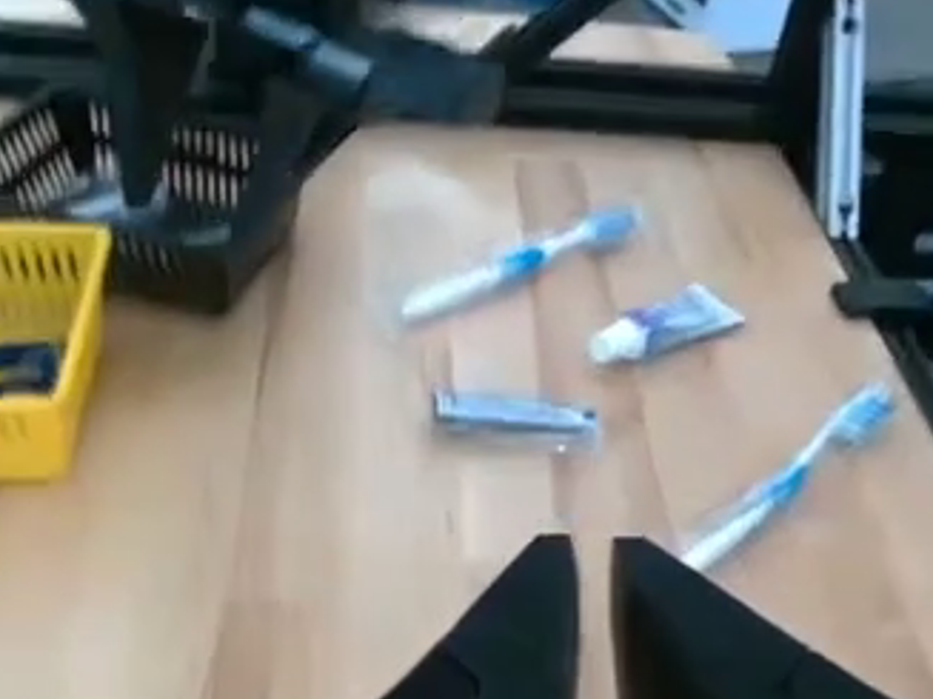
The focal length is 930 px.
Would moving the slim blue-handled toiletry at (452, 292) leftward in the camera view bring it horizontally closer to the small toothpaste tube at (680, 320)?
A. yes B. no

B.

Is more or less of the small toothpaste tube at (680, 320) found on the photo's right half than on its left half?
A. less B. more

B.

